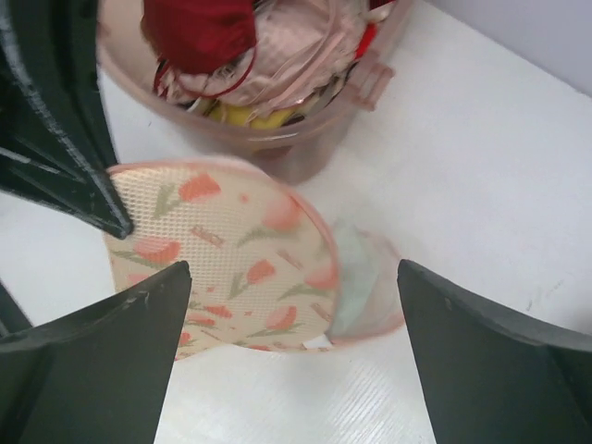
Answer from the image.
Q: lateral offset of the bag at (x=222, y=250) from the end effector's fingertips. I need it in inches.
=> It's 1.8 inches to the left.
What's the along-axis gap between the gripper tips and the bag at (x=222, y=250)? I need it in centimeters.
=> Roughly 5.2 centimeters ahead of the tips.
